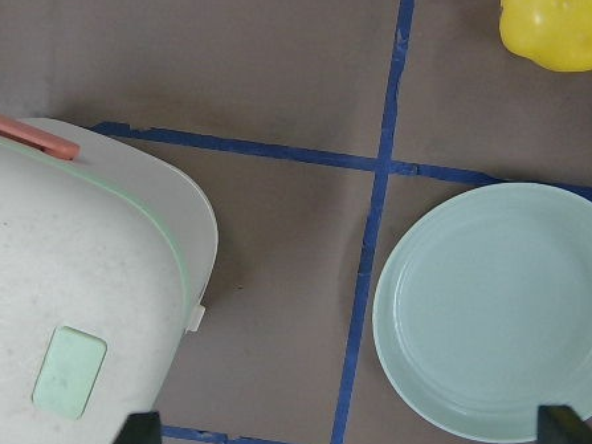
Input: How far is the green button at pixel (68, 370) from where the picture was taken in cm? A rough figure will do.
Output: approximately 30 cm
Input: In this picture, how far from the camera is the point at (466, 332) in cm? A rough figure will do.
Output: approximately 47 cm
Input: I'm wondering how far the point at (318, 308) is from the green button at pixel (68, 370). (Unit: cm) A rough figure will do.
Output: approximately 22 cm
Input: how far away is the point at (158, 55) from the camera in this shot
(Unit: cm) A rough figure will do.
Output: approximately 44 cm
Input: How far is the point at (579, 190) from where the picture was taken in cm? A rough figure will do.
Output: approximately 45 cm
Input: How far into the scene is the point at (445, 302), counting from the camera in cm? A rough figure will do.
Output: approximately 46 cm
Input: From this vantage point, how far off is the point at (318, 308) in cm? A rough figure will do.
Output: approximately 48 cm
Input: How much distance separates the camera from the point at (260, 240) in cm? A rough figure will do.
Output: approximately 47 cm
